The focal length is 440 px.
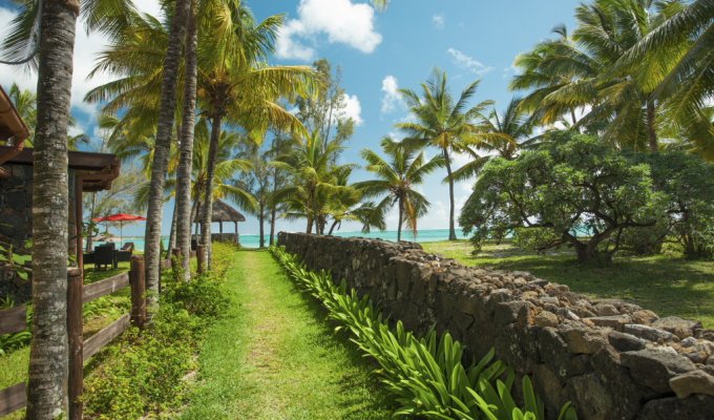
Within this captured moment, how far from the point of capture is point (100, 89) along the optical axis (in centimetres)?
1359

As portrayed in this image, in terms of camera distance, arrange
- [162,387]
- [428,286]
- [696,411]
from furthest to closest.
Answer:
[428,286] → [162,387] → [696,411]

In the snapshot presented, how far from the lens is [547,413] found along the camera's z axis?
2986mm

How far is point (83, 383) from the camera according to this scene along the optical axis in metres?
3.84

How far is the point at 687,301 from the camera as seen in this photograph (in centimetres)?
776

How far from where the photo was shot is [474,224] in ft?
44.7

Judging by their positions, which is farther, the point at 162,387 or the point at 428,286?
the point at 428,286

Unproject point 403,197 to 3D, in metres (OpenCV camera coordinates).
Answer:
(2.83, -0.73, 26.61)

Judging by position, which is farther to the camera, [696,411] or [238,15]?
[238,15]

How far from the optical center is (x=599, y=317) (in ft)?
10.1

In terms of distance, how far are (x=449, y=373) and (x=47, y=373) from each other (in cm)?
309

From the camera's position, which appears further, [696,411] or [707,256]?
[707,256]

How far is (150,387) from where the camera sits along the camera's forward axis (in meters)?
4.10

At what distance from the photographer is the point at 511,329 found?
3.43m

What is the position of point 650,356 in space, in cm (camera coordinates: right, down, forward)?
(149, 75, 224)

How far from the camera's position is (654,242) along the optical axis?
11.8 m

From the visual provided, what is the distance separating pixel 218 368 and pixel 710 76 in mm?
13961

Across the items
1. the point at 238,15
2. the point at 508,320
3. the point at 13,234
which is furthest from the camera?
the point at 238,15

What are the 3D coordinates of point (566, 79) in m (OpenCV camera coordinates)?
(11.35, -7.08, 23.83)

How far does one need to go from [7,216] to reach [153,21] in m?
7.71

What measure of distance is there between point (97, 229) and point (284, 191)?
20958 mm

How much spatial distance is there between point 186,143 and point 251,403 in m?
5.99

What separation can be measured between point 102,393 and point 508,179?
1152 centimetres
